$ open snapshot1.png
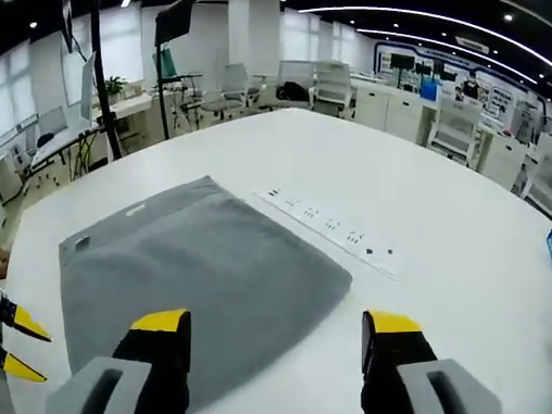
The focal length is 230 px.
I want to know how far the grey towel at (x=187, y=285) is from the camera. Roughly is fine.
256 millimetres

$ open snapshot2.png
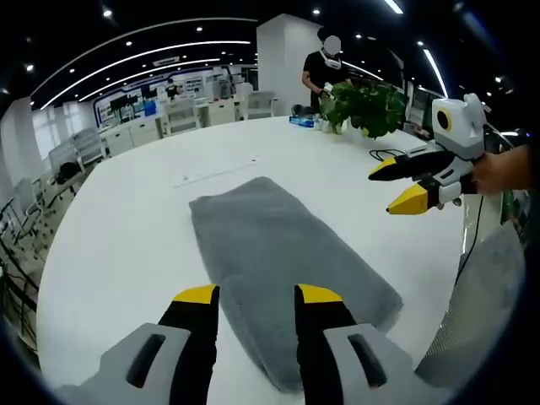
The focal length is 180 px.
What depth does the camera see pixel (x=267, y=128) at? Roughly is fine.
849 millimetres

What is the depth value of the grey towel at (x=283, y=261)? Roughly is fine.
245 millimetres

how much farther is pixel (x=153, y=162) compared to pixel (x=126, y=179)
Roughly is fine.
88 millimetres

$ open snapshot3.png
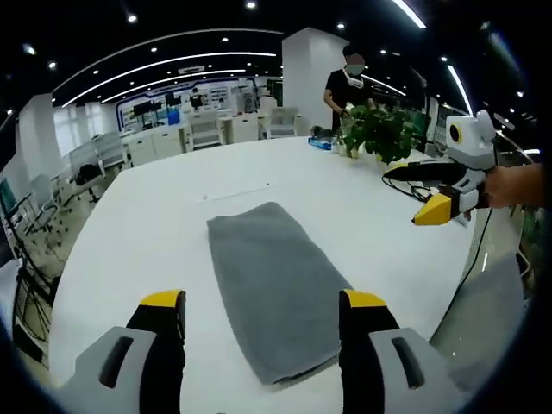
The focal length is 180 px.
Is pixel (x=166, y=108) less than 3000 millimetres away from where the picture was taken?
no

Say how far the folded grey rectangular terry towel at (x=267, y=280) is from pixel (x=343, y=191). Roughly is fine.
396 millimetres

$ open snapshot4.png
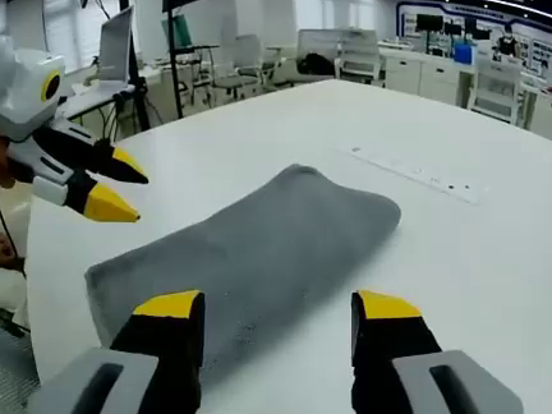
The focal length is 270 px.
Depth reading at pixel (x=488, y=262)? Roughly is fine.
250 millimetres

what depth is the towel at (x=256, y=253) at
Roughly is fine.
300 millimetres

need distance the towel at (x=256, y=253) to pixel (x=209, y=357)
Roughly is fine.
131 millimetres

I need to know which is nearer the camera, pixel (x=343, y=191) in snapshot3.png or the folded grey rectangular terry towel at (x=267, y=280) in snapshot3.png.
the folded grey rectangular terry towel at (x=267, y=280) in snapshot3.png

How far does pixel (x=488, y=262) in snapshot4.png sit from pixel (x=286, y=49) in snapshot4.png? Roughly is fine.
3735 millimetres

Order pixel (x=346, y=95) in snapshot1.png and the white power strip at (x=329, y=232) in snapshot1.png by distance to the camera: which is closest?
the white power strip at (x=329, y=232) in snapshot1.png

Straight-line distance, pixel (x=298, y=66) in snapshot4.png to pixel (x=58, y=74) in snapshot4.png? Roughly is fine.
2690 millimetres

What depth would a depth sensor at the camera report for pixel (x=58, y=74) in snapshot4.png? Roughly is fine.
159 millimetres

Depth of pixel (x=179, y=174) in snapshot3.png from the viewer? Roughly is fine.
678 millimetres

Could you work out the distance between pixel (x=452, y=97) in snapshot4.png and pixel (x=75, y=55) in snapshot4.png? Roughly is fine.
5188 millimetres

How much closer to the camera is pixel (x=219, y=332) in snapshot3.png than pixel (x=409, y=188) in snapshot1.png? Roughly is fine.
227 millimetres

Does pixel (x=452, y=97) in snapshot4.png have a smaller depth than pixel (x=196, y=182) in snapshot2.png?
no

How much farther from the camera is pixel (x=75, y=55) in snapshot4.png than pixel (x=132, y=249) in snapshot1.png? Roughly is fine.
2651 millimetres

